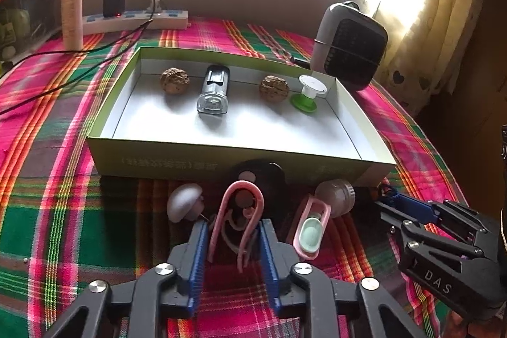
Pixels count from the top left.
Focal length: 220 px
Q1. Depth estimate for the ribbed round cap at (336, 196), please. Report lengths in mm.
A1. about 139 mm

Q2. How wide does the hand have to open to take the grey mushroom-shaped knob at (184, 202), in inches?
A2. about 0.9 in

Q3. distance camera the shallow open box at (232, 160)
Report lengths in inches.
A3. about 5.3 in

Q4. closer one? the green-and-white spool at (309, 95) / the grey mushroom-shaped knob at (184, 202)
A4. the grey mushroom-shaped knob

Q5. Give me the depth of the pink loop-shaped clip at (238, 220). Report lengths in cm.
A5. about 12.5 cm

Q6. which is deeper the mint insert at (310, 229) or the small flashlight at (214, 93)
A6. the small flashlight

